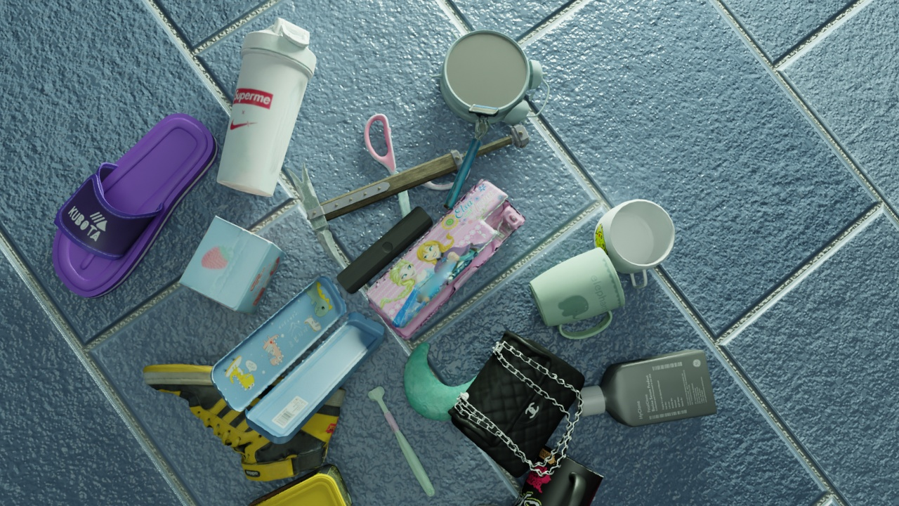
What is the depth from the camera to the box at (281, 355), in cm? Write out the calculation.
Edges: (338, 289), (228, 405)
True size across the line of sight ≈ 19.1 cm
Size in the image = sqrt((338 - 228)^2 + (405 - 289)^2) = 160 px
Focal length ≈ 640 px
Distance from the camera = focal length * true size / size in the image = 640 * 19.1 / 160 = 76.4 cm
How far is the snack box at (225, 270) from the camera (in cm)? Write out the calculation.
Edges: (197, 248), (268, 284)
True size across the line of sight ≈ 9.9 cm
Size in the image = sqrt((268 - 197)^2 + (284 - 248)^2) = 80 px
Distance from the camera = focal length * true size / size in the image = 640 * 9.9 / 80 = 79.2 cm
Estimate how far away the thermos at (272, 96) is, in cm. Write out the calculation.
Edges: (290, 22), (234, 189)
True size across the line of sight ≈ 22.9 cm
Size in the image = sqrt((290 - 234)^2 + (189 - 22)^2) = 176 px
Distance from the camera = focal length * true size / size in the image = 640 * 22.9 / 176 = 83.3 cm
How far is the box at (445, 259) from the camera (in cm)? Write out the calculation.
Edges: (383, 318), (507, 195)
True size across the line of sight ≈ 22.7 cm
Size in the image = sqrt((507 - 383)^2 + (318 - 195)^2) = 175 px
Distance from the camera = focal length * true size / size in the image = 640 * 22.7 / 175 = 83.0 cm
